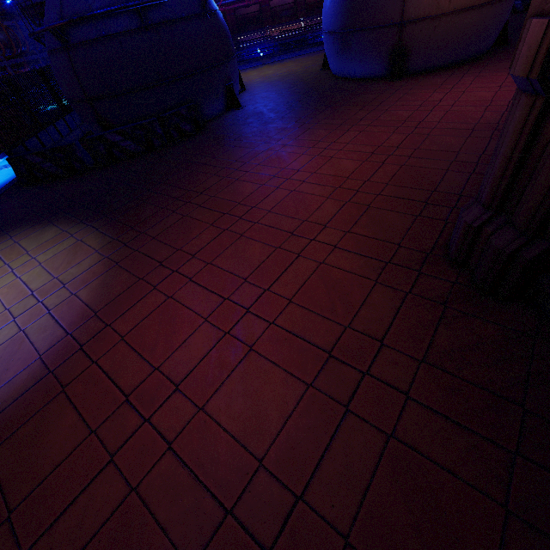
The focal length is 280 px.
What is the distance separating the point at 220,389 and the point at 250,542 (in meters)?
1.35

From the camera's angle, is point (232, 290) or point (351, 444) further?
point (232, 290)

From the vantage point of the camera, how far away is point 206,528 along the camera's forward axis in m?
2.34

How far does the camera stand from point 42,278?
5473 mm

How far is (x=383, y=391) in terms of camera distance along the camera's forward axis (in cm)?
286

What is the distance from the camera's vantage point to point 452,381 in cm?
282

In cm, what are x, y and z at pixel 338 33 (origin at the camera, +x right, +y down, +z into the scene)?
(266, -1020, 1159)

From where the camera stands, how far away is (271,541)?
221 centimetres

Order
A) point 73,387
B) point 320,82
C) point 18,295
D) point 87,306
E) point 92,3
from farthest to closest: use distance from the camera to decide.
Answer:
point 320,82 > point 92,3 > point 18,295 > point 87,306 > point 73,387

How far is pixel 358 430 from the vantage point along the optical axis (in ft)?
8.70

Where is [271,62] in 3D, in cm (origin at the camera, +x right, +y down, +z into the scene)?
(-28, -1551, 2005)

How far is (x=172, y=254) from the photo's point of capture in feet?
17.2

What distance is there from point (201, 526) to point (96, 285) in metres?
4.19

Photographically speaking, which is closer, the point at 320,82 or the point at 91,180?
the point at 91,180

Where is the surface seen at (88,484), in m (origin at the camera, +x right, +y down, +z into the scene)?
(-1.86, 2.08, 2.74)

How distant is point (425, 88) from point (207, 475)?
12.5 metres

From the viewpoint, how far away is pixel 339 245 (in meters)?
4.60

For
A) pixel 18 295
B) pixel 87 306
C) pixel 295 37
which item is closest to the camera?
pixel 87 306

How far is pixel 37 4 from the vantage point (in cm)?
2131

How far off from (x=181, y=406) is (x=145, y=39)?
11.7 meters

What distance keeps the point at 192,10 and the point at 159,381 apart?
41.2ft

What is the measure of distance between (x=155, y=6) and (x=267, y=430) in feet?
42.3

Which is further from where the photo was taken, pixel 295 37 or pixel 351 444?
pixel 295 37
